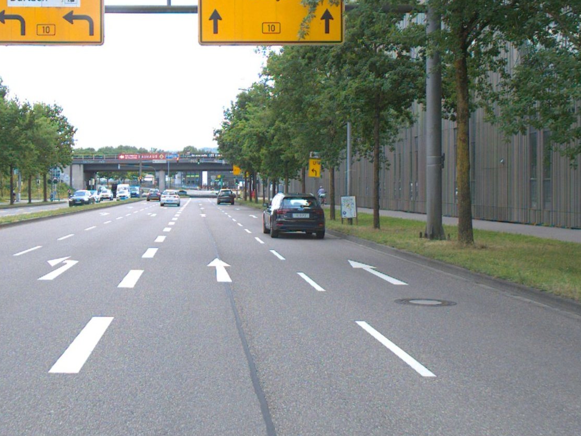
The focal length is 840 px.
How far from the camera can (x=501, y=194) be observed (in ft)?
122

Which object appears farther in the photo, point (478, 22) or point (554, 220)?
point (554, 220)

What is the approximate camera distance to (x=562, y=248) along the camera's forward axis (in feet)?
66.1

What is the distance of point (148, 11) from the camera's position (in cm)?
2254

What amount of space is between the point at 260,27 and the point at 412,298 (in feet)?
40.2

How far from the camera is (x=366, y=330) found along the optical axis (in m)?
9.49

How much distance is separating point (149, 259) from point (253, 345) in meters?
10.3

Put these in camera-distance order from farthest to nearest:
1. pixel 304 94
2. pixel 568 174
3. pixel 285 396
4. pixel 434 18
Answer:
pixel 304 94 → pixel 568 174 → pixel 434 18 → pixel 285 396

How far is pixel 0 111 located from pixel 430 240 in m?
61.5

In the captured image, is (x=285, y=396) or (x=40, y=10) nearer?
(x=285, y=396)

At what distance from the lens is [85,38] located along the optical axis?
2219 cm

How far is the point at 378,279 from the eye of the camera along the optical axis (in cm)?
1484

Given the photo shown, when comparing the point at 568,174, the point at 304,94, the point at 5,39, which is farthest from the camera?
the point at 304,94

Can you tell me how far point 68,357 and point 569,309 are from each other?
705cm

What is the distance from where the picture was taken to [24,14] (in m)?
22.0

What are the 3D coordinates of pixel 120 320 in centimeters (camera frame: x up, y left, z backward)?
(-113, 196, -956)

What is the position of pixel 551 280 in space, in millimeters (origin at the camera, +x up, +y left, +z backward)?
(-905, -3973, -13264)

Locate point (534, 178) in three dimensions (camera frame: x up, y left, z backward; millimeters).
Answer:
(1489, -9528, -33800)

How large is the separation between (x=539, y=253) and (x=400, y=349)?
35.5ft

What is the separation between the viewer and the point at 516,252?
18652 millimetres

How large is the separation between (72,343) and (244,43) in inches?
617

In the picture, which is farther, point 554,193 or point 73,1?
point 554,193

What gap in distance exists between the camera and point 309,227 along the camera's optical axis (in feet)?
87.5
